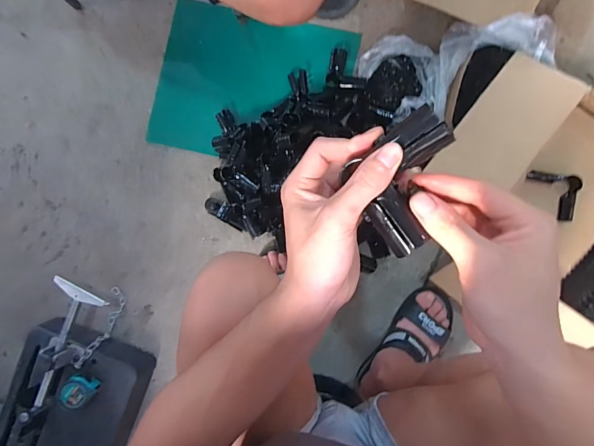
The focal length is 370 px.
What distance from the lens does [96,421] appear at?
29.48 inches

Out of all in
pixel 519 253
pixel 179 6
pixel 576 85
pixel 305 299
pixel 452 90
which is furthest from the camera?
pixel 179 6

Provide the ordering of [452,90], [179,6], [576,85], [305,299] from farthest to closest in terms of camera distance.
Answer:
[179,6] → [452,90] → [576,85] → [305,299]

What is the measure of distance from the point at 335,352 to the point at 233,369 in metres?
0.52

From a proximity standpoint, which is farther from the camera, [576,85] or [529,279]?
[576,85]

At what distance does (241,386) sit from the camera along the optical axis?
0.30 metres

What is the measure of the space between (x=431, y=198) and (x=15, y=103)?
0.94m

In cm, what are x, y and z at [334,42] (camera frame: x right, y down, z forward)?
(7.8, -38.0, 78.7)

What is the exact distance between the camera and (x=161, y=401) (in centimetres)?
33.2

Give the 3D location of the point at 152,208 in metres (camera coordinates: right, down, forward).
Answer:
(-0.314, -0.032, 0.813)

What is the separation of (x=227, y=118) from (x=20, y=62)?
0.50 metres

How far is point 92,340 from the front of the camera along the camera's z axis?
754mm

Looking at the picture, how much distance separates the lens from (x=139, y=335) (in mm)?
806

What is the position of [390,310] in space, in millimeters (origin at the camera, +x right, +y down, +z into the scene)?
(194, 181, 775)

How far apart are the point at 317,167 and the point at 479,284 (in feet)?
0.46

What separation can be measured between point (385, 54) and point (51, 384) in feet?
3.05

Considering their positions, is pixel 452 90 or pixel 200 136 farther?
pixel 200 136

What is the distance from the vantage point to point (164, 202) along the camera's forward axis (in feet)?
2.66

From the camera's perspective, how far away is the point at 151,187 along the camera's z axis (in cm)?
81.5

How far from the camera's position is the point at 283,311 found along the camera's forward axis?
285mm

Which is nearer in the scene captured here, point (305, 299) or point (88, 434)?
point (305, 299)

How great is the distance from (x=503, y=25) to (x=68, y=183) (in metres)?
0.91

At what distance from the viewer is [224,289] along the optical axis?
371 millimetres
